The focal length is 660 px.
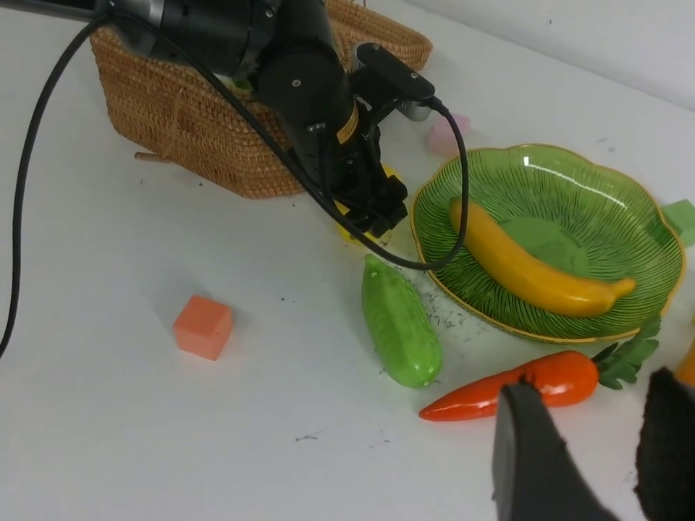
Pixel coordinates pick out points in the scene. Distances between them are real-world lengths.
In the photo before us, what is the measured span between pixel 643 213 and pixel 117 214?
52.5cm

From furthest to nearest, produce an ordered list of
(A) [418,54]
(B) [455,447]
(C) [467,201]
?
(A) [418,54] > (C) [467,201] > (B) [455,447]

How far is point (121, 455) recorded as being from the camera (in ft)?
1.64

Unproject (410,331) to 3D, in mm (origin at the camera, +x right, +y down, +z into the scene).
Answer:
(51, 58, 532)

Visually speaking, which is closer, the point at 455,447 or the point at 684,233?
the point at 455,447

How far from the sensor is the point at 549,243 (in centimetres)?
66.3

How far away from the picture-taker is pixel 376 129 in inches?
20.90

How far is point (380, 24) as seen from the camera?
2.723ft

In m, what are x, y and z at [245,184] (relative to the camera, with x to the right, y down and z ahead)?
(-0.103, -0.076, 0.662)

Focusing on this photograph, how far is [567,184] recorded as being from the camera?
0.69 m

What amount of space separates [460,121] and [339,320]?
1.021 feet

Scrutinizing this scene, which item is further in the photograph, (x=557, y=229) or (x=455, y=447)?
(x=557, y=229)

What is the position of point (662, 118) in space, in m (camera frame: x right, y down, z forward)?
(0.379, -0.171, 0.806)

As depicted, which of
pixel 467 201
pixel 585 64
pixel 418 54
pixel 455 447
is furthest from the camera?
pixel 585 64

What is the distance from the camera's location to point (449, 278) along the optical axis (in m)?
0.61

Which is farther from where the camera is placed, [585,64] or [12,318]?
[585,64]

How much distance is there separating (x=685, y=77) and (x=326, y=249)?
51.1 centimetres

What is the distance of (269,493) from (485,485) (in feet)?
0.53

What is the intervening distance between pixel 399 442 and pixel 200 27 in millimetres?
334

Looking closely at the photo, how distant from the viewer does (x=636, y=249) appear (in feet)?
2.12

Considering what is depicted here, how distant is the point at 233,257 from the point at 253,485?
0.23 metres

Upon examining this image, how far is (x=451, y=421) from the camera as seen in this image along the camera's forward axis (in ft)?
1.72

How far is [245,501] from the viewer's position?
1.578ft
